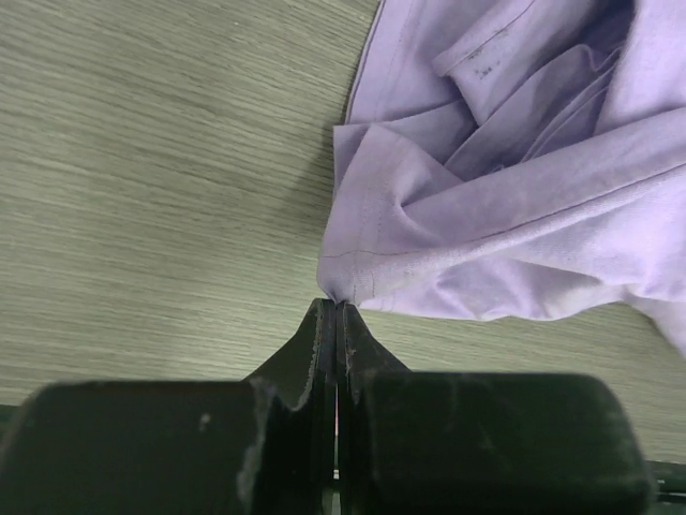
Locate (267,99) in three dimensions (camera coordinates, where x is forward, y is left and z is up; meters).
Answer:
(0.194, 0.035, 0.074)

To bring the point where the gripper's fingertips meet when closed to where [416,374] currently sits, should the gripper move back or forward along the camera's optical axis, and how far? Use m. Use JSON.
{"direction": "back", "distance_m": 0.114}

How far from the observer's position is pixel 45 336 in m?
0.20

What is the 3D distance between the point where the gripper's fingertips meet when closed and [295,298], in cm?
7.9

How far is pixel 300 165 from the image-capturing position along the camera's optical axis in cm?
20.7

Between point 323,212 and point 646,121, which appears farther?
point 323,212

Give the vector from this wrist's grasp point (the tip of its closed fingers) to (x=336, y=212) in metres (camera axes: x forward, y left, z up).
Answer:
(0.028, 0.000, 0.038)

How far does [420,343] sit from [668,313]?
0.580ft

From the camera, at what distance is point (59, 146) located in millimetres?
176

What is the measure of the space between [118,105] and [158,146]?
0.02 meters

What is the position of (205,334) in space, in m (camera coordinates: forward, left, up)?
(0.216, 0.071, -0.038)

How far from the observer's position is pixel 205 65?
183 mm

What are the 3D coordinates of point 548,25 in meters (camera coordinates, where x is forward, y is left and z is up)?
(0.177, -0.087, 0.100)

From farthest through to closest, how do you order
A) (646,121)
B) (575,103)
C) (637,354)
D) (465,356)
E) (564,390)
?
(637,354) > (465,356) > (575,103) > (646,121) > (564,390)

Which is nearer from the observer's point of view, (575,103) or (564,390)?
(564,390)

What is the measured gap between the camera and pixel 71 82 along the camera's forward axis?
0.17 m

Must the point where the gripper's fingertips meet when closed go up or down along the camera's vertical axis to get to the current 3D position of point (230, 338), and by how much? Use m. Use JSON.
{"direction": "down", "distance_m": 0.023}

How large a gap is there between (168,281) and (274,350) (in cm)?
6.6

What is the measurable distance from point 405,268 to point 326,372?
86 mm

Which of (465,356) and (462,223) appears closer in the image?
(462,223)

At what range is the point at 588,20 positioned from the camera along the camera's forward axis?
0.18 meters

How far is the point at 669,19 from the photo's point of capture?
14.8cm

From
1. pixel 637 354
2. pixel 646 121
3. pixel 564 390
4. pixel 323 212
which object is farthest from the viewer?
pixel 637 354

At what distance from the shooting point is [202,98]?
0.19 m

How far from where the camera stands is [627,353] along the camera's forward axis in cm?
31.1

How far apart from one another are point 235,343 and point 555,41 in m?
0.21

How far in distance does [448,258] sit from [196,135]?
124 millimetres
